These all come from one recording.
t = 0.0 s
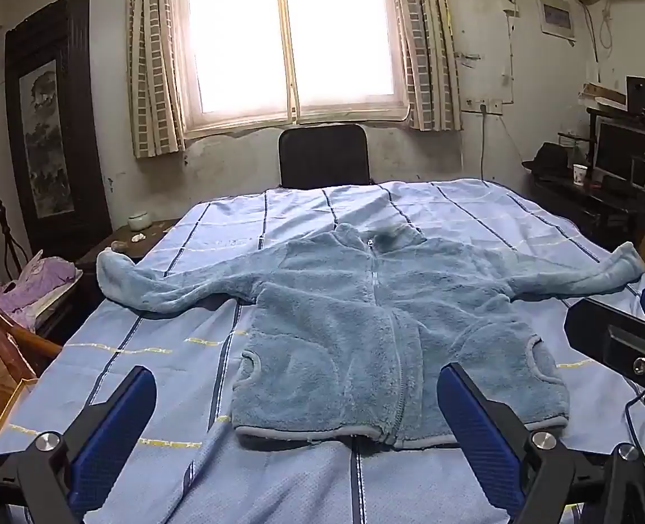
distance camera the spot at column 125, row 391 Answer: 8.3 centimetres.
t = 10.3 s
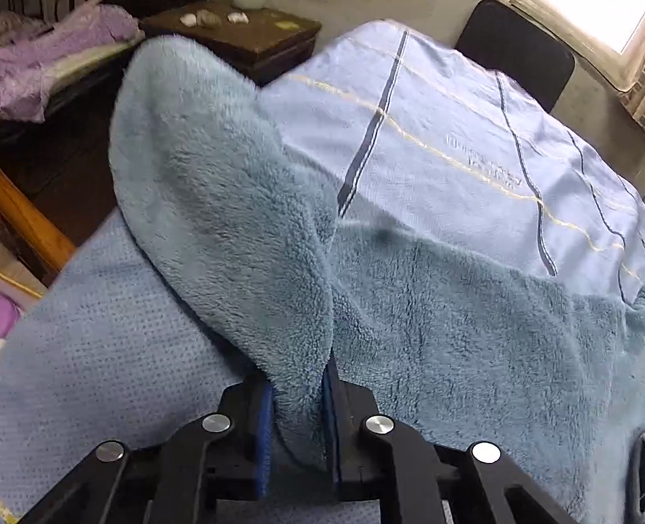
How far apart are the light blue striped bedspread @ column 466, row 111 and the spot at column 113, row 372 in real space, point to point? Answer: 38.6 centimetres.
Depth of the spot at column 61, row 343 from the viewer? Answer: 9.7 centimetres.
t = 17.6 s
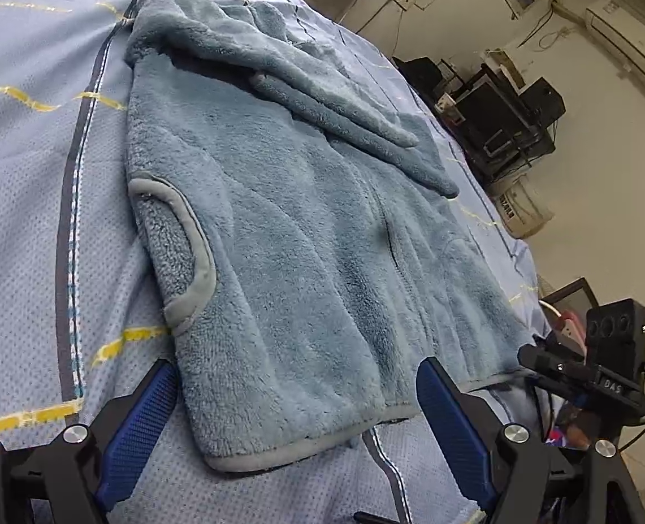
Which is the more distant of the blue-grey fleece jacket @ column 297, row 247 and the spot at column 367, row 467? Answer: The blue-grey fleece jacket @ column 297, row 247.
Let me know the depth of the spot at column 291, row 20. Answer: 52.2 centimetres.
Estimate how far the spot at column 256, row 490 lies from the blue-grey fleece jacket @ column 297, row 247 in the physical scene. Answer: 10.9 centimetres.
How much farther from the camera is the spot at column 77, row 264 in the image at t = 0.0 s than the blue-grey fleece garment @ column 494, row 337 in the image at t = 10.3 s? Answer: 123.6 centimetres.
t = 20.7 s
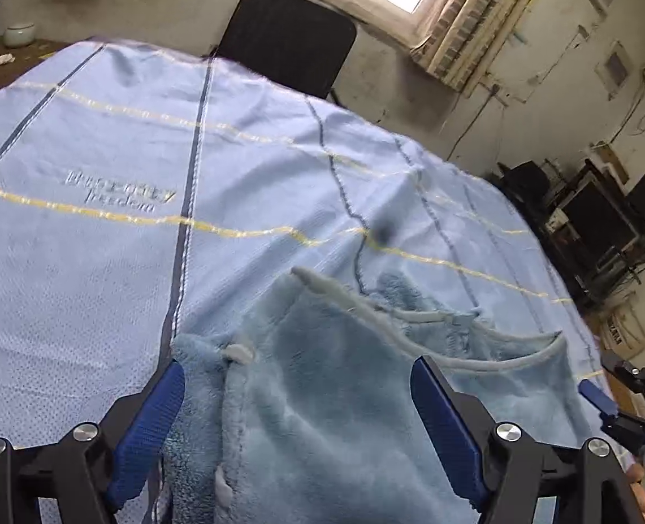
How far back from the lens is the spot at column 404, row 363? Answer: 17.9 centimetres.
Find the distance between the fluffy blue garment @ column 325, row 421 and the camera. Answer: 14.6 centimetres.
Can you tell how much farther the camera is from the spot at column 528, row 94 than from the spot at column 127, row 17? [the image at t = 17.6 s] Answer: 126.8 centimetres.
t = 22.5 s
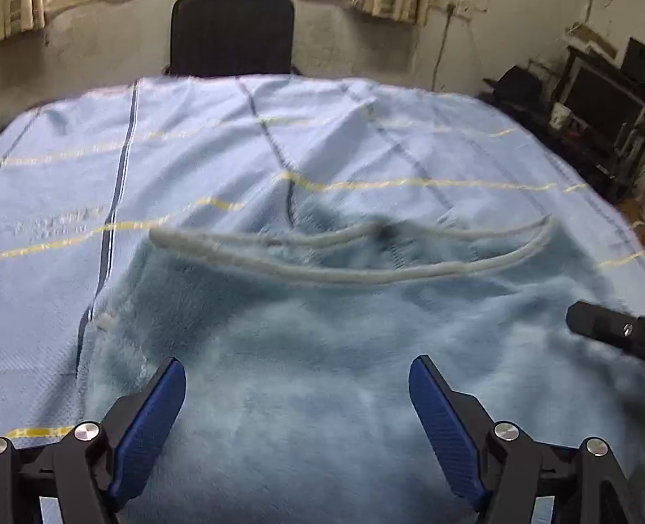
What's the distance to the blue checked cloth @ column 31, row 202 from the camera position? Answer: 23.1 centimetres.
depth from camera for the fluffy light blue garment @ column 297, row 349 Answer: 15.4 centimetres.
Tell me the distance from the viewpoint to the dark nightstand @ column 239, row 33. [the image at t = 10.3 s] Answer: 89.2 centimetres.
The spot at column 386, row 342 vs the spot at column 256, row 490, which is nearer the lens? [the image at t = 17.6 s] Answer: The spot at column 256, row 490.
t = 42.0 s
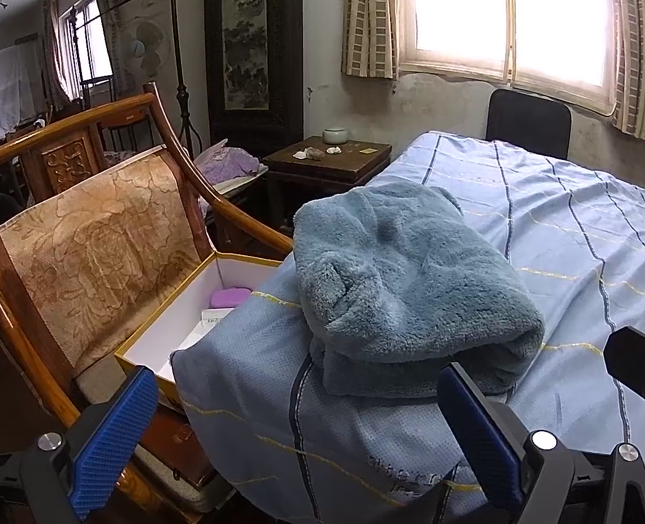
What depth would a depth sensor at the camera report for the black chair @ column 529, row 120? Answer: 133.7 centimetres.
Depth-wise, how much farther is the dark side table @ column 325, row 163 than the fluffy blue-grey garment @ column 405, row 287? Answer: 128.3 centimetres.
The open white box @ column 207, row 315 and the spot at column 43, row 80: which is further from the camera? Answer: The spot at column 43, row 80.
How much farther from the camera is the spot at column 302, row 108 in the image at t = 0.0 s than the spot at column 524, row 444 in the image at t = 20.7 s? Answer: 153.6 centimetres.
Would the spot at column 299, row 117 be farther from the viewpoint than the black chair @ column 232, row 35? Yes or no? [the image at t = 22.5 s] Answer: No.
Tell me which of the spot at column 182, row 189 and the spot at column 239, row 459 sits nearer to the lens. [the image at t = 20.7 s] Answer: The spot at column 239, row 459.
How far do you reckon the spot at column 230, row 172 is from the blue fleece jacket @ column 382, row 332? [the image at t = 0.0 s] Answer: 154.9 centimetres.
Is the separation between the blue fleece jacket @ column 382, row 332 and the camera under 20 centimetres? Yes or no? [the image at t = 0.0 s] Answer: No.
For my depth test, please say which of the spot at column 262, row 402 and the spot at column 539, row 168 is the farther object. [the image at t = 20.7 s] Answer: The spot at column 539, row 168.
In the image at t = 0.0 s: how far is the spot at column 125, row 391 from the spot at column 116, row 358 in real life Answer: 35.0 centimetres.
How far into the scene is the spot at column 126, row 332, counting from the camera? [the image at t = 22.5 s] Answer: 12.9 centimetres.
